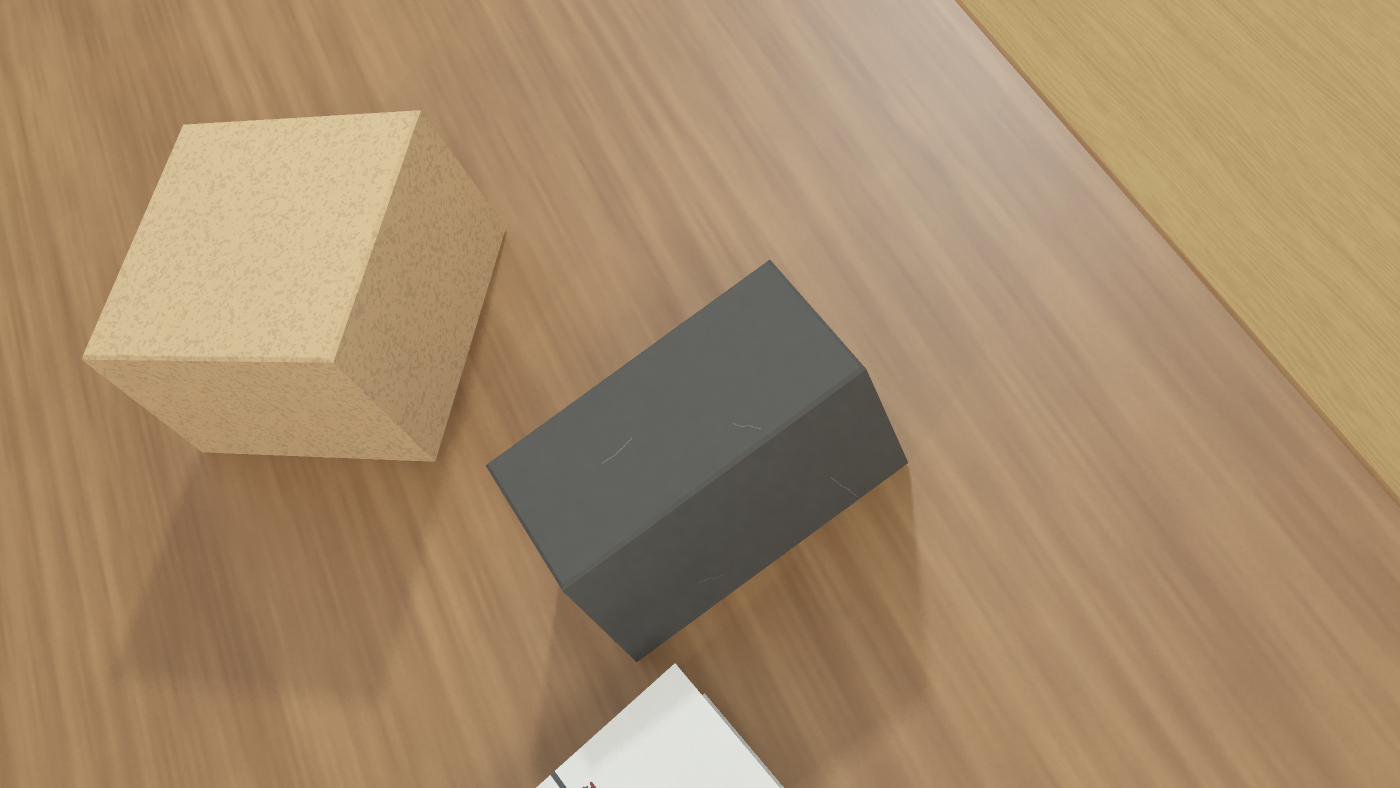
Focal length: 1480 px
Between the spot at pixel 1218,525 and the spot at pixel 295,216, the one lying at greater depth is the spot at pixel 295,216.
Between the spot at pixel 1365,153 and the spot at pixel 622,517, the one lying at greater depth is the spot at pixel 1365,153.
Between the spot at pixel 779,502 and the spot at pixel 290,129, the one lying at greater depth is the spot at pixel 290,129.
The segment joining the spot at pixel 622,517 and the box at 303,288 has a length of 10.3 centimetres.
The depth of the box at 303,288 is 34.5 centimetres.
The distance between the lens and the spot at pixel 698,382 is 30.6 centimetres.
